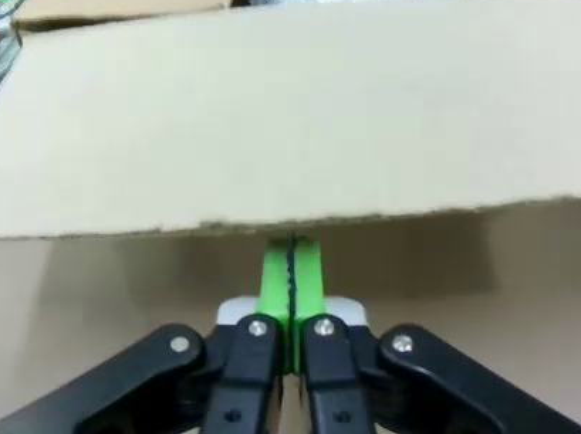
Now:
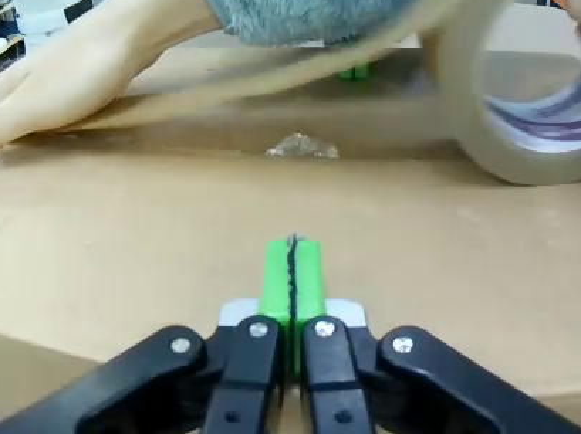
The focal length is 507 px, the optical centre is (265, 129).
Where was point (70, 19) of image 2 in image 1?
out of view
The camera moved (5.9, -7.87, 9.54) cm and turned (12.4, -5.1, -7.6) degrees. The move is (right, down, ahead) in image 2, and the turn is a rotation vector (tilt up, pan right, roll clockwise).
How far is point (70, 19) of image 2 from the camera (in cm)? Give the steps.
In image 1: out of view, so can't triangulate
Estimated depth ≈ 66.1 cm
